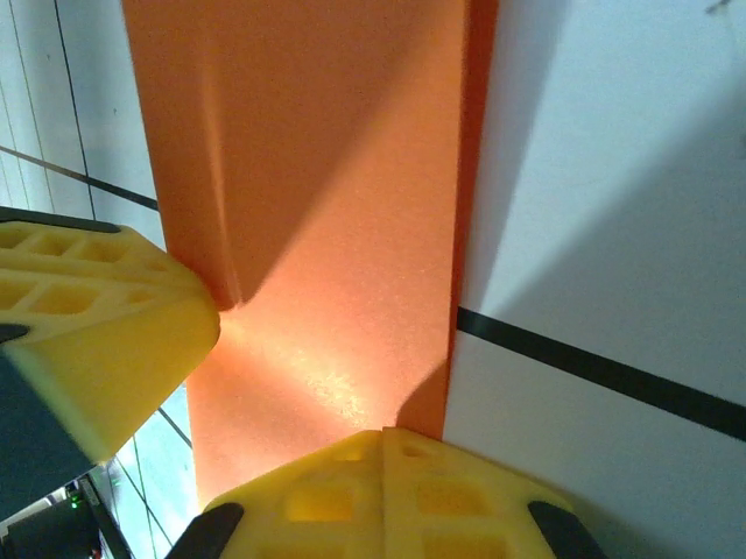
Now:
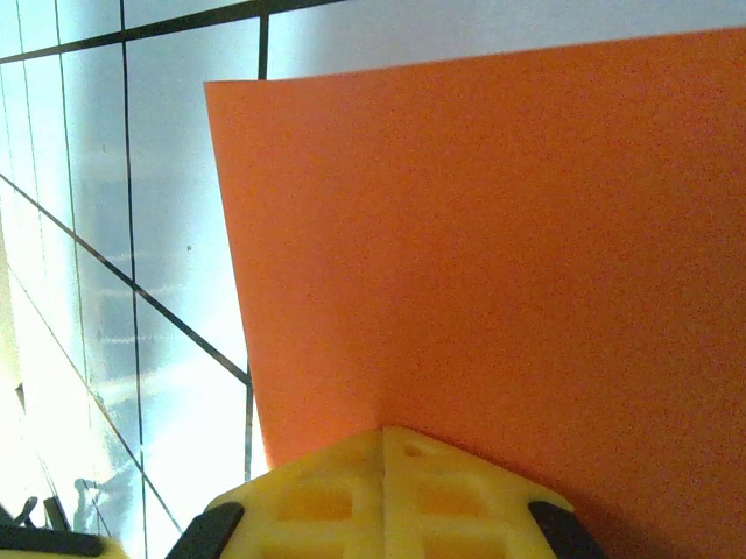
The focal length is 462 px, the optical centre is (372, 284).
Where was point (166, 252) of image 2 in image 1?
[102, 127]
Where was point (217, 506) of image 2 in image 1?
on the gripper
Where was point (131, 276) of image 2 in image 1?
[84, 172]
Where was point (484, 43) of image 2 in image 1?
out of view
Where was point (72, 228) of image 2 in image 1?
[41, 156]
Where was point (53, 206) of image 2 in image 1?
[25, 145]
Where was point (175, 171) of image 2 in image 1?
[95, 42]
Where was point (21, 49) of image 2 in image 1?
out of view
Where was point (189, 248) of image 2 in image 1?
[115, 111]
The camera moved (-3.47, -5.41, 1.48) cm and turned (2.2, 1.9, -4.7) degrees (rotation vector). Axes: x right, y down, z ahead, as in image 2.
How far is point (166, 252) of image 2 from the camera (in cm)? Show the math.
Match in image 1: (102, 127)
Lens distortion: small
Corrected for the turn = (102, 127) rotated by (-2.2, -1.9, 4.7) degrees = (98, 121)
Disparity in y = 121 - 252 = -131 px
Pixels from centre = 121 - 284 = -163 px
Depth = (focal length × move down - pixels from centre × move ahead) / disparity = (462 × (-5.41) - (-163) × 1.48) / (-131) = (-2499.42 - (-241.24)) / (-131) = -2258.18 / (-131) = 17.2 cm
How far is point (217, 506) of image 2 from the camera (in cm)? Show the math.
Match in image 1: it moves with the camera, so can't triangulate
Depth ≈ 6.4 cm
